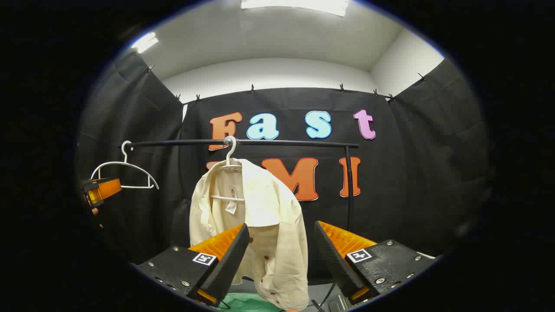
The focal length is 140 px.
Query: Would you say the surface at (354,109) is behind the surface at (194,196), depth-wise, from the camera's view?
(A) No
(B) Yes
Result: B
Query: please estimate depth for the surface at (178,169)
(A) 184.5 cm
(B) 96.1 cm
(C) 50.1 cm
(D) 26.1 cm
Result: B
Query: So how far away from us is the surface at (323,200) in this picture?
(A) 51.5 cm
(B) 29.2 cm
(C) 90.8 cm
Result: C
